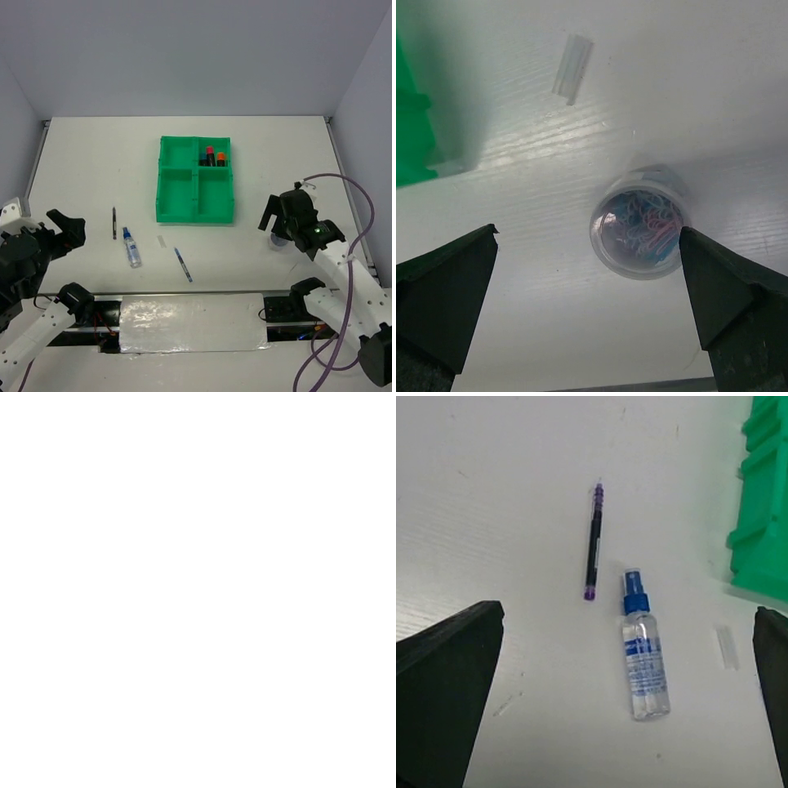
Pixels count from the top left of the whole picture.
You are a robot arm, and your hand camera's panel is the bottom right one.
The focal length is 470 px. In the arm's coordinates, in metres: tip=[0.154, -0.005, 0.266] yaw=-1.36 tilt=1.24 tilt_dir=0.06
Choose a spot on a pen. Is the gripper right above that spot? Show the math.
Pen: at (593, 542)
Going straight down, the gripper lands at: (509, 678)
Offset right in the picture ~ 0.062 m
Offset up in the picture ~ 0.124 m
Picture right, in the arm's axes = (cos(yaw), sin(yaw)) = (cos(-1.36), sin(-1.36)) = (0.209, -0.978)
Picture up, in the arm's axes = (-sin(yaw), cos(yaw)) = (0.978, 0.209)
Move = offset right * picture right + offset up * picture up = 0.062 * (0.209, -0.978) + 0.124 * (0.978, 0.209) = (0.134, -0.035) m
New position = tip + move = (0.154, -0.005) + (0.134, -0.035) = (0.288, -0.040) m
Distance to move = sqrt(0.134**2 + (-0.035)**2) = 0.138 m
Lined up (within 0.02 m)? 0.138 >= 0.02, so no
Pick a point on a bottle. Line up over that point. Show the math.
Bottle: at (644, 658)
Going straight down, the gripper lands at: (509, 678)
Offset right in the picture ~ 0.110 m
Offset up in the picture ~ 0.020 m
Picture right, in the arm's axes = (cos(yaw), sin(yaw)) = (cos(-1.36), sin(-1.36)) = (0.209, -0.978)
Picture up, in the arm's axes = (-sin(yaw), cos(yaw)) = (0.978, 0.209)
Move = offset right * picture right + offset up * picture up = 0.110 * (0.209, -0.978) + 0.020 * (0.978, 0.209) = (0.043, -0.103) m
New position = tip + move = (0.154, -0.005) + (0.043, -0.103) = (0.197, -0.108) m
Distance to move = sqrt(0.043**2 + (-0.103)**2) = 0.112 m
Already lined up (within 0.02 m)? 0.112 >= 0.02, so no
